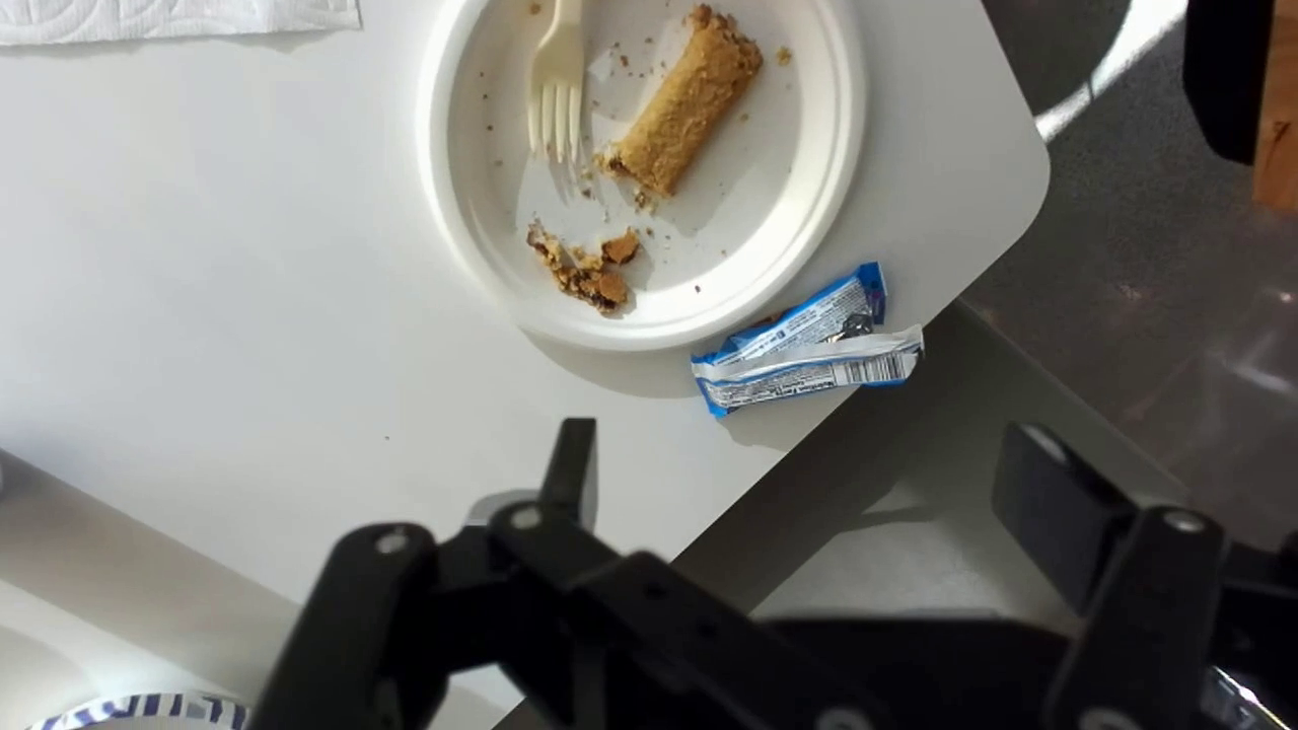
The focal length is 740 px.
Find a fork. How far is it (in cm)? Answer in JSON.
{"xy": [561, 52], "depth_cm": 32.4}
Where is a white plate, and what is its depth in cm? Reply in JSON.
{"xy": [741, 226], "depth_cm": 40.6}
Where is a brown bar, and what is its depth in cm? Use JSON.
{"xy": [705, 84], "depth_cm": 34.6}
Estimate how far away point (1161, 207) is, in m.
1.575
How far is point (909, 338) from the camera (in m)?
0.394
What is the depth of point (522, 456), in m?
0.436
